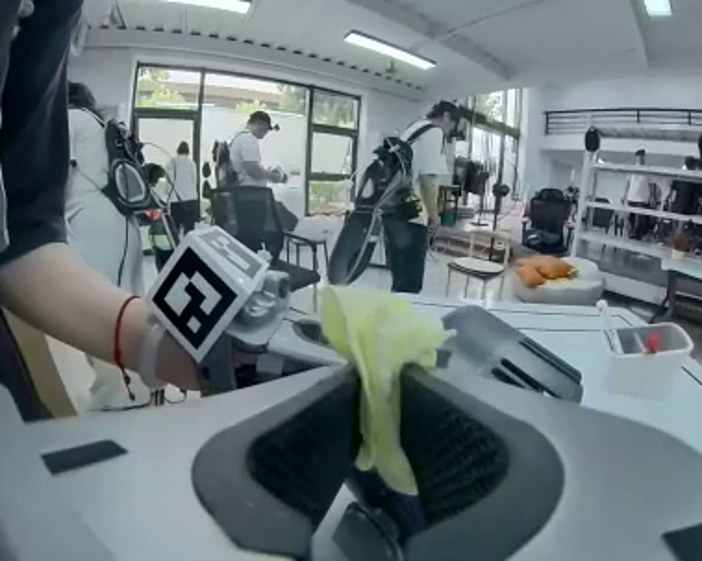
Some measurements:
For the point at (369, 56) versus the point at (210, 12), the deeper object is the point at (369, 56).
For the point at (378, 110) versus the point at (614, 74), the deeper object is the point at (378, 110).
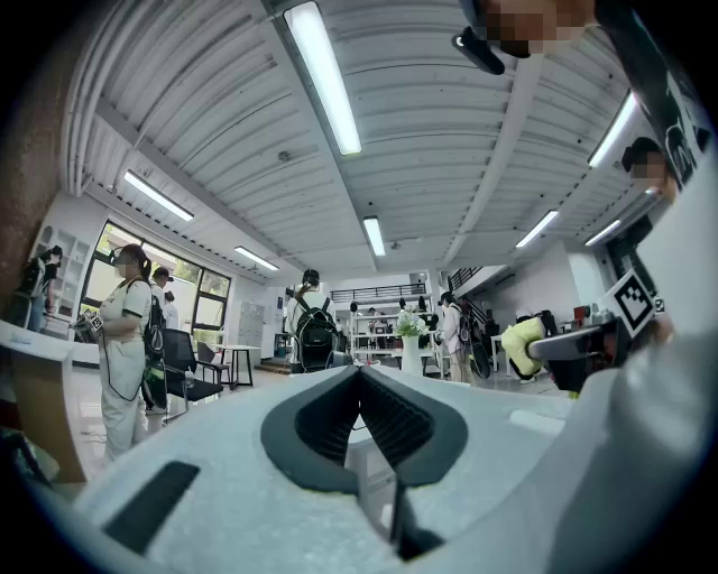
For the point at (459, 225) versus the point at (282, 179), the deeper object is the point at (459, 225).
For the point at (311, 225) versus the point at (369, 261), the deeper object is the point at (369, 261).
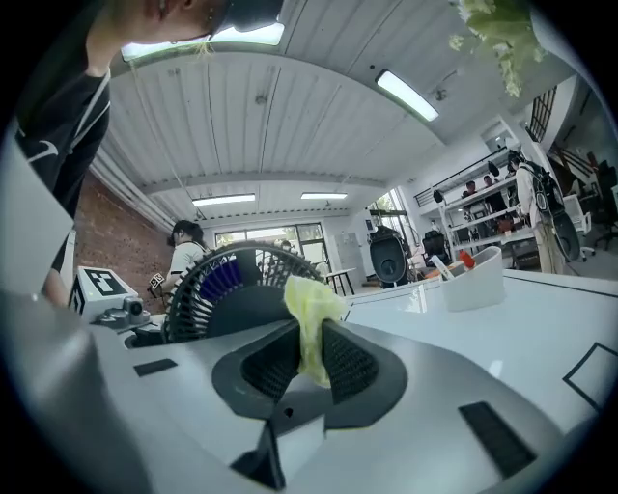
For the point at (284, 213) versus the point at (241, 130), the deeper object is the point at (284, 213).
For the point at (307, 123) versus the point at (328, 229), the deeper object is the point at (328, 229).
